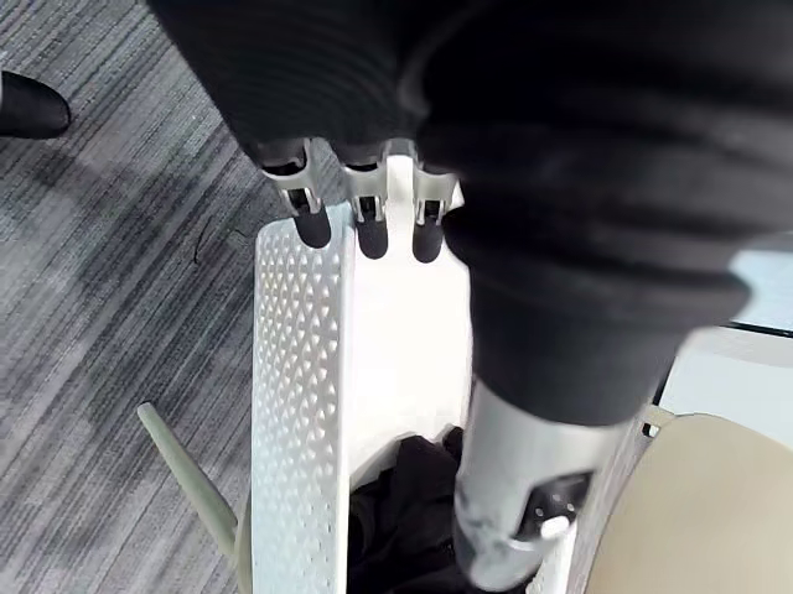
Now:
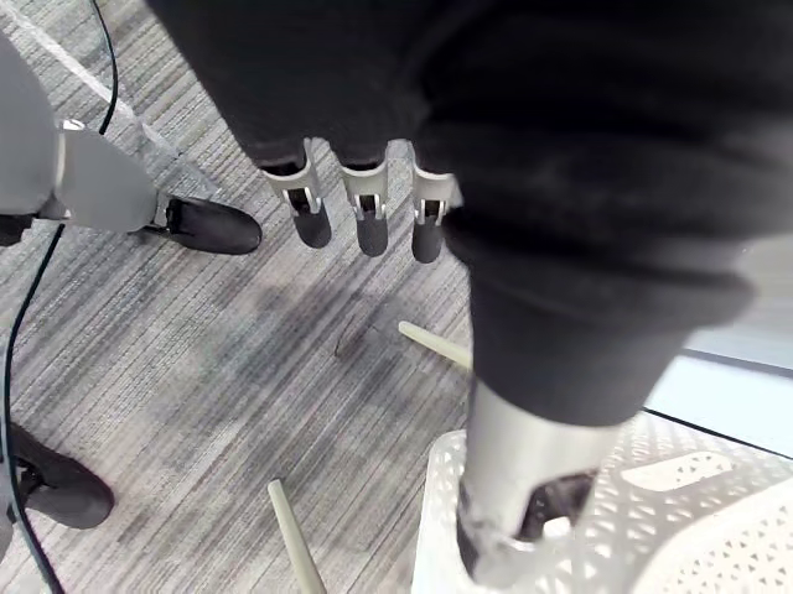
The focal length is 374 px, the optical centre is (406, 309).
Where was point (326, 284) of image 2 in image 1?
[168, 177]
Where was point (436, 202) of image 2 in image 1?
on the gripper
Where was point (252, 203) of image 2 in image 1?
[52, 73]
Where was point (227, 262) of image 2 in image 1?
[29, 148]
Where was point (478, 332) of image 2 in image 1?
on the gripper
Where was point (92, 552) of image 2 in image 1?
out of view
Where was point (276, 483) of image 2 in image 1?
[148, 406]
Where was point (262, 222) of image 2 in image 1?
[69, 97]
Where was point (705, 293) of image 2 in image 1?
on the gripper
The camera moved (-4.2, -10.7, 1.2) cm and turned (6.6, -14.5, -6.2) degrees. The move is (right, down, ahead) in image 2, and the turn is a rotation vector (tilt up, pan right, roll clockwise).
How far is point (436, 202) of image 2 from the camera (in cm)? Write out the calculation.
Same point in image 1: it moves with the camera, so can't triangulate
Estimated depth ≈ 15.3 cm
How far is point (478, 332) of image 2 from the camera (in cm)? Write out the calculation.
Same point in image 1: it moves with the camera, so can't triangulate
Estimated depth ≈ 7.5 cm
